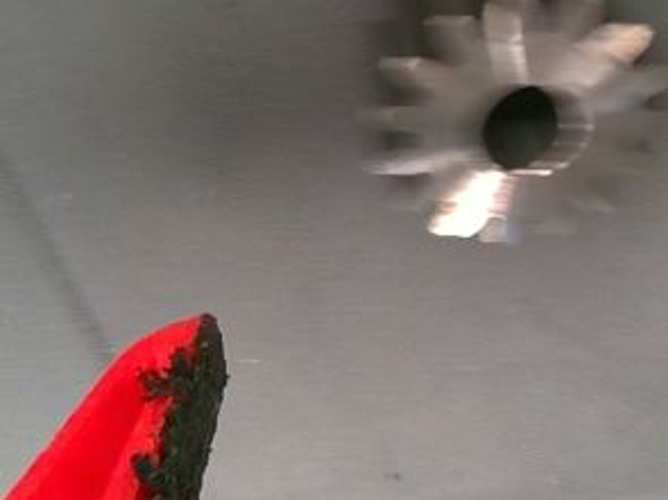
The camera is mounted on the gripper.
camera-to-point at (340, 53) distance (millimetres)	136
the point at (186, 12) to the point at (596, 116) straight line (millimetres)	66
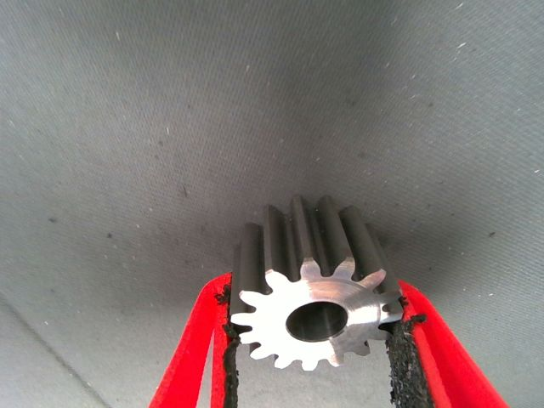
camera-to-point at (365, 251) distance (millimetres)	78
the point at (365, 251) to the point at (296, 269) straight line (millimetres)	17
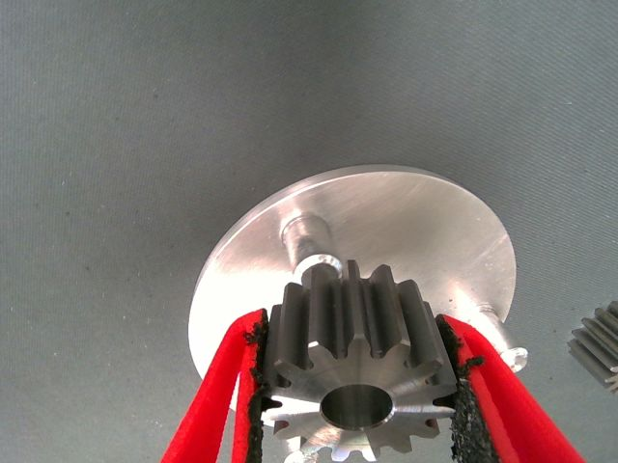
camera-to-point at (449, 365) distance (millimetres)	78
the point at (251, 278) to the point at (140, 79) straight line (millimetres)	72
